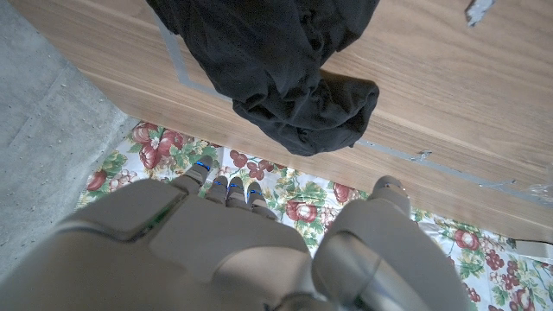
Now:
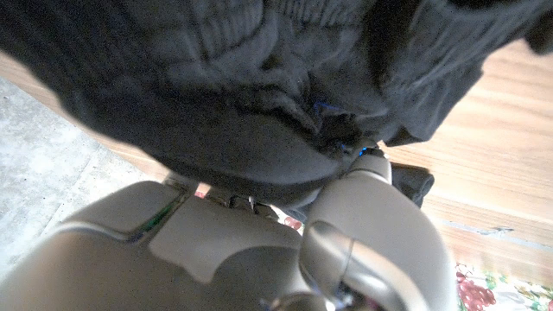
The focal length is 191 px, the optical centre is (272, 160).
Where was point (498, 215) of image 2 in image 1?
[421, 136]
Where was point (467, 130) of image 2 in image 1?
[398, 38]
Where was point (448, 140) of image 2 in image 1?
[386, 49]
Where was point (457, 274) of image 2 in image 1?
hidden
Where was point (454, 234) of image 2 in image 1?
[394, 164]
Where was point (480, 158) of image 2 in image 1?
[408, 70]
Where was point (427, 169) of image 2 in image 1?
[372, 83]
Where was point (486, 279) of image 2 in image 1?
[416, 214]
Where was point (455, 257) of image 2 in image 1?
hidden
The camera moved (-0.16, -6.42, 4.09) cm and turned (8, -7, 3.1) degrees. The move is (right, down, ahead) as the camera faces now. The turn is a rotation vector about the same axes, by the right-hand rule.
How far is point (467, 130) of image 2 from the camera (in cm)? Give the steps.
In image 1: (398, 38)
Lens distortion: small, but non-square pixels can throw off triangulation
Estimated depth ≈ 12.6 cm
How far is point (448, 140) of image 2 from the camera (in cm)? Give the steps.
In image 1: (386, 49)
Lens distortion: small, but non-square pixels can throw off triangulation
Estimated depth ≈ 13.7 cm
